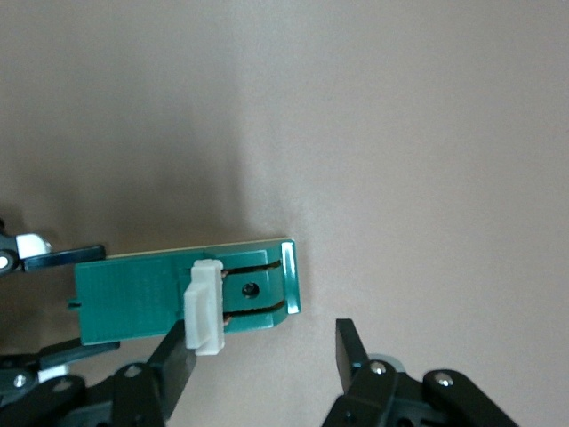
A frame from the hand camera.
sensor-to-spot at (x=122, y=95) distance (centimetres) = 20.9
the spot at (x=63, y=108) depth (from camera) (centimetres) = 20.4
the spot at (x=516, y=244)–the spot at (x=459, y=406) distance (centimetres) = 20.2
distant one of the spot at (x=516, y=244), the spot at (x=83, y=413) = spot at (x=516, y=244)
